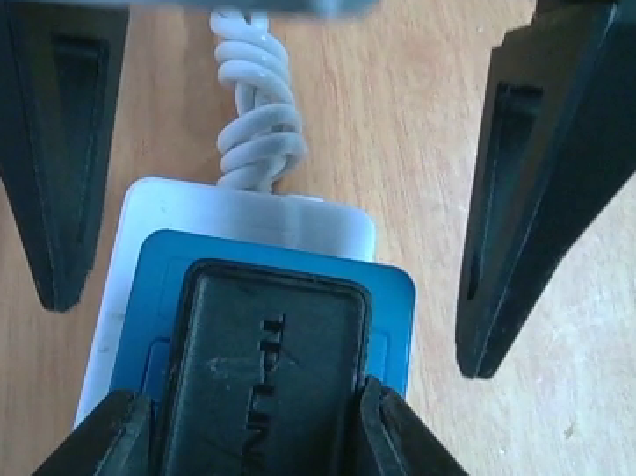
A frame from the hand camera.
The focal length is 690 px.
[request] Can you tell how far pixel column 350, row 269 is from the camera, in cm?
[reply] 14.6
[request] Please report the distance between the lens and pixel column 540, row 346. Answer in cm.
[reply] 23.9
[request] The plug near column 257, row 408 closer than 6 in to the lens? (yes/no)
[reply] Yes.
